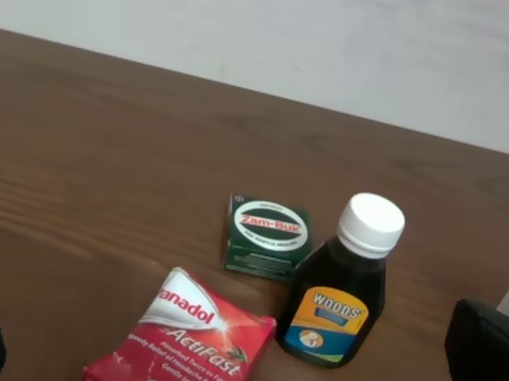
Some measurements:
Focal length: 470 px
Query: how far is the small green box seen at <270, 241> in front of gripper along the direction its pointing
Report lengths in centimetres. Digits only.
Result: 20.5
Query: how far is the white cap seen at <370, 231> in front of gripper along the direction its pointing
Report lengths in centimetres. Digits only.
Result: 12.1
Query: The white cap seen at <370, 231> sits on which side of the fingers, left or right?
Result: right
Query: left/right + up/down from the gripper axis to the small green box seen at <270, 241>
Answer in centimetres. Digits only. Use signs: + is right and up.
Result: (4.1, -12.7)
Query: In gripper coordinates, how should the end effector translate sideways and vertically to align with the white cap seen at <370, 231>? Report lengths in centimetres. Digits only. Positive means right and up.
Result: (7.7, -6.0)
